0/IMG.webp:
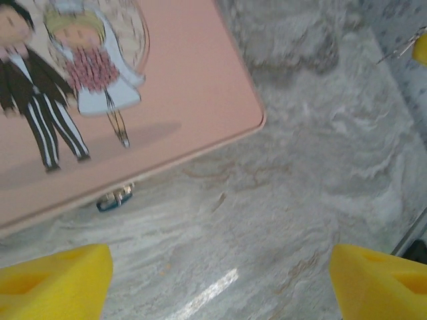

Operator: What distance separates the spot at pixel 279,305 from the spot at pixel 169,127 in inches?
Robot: 8.9
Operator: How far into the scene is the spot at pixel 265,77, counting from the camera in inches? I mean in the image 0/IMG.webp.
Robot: 13.3
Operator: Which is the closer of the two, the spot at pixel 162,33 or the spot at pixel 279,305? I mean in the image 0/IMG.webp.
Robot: spot at pixel 162,33
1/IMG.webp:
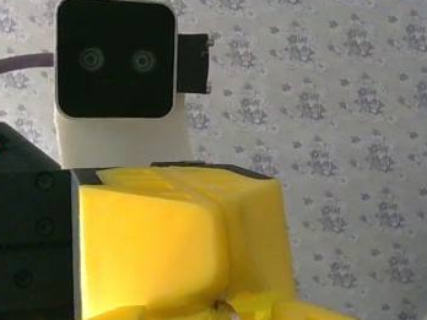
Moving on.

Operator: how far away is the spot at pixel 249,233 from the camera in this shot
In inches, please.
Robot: 3.8
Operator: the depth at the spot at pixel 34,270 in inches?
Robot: 6.0
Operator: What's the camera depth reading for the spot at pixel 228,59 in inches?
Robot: 28.1
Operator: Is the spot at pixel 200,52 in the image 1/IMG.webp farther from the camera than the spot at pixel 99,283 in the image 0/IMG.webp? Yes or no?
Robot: Yes
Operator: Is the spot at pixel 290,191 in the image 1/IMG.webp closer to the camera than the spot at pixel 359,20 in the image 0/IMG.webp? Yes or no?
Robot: No
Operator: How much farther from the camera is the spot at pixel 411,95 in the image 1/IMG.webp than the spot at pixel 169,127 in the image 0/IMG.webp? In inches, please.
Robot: 21.6
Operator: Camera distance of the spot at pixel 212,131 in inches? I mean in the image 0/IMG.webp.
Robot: 7.0
